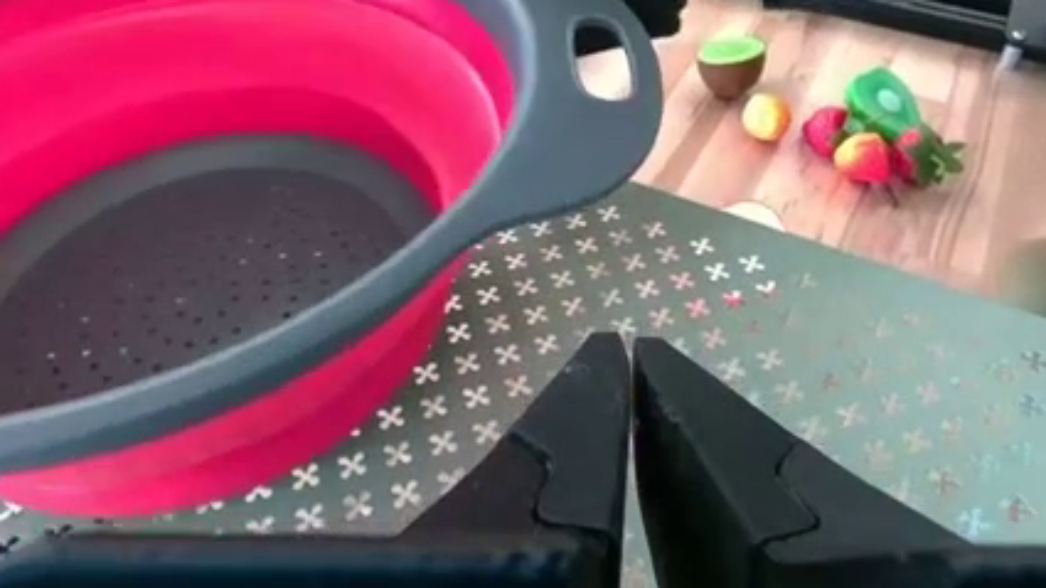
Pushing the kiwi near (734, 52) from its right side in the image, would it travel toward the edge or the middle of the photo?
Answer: the middle
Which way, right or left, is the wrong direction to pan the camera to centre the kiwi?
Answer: left
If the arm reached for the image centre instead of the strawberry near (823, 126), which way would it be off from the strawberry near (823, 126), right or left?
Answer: left
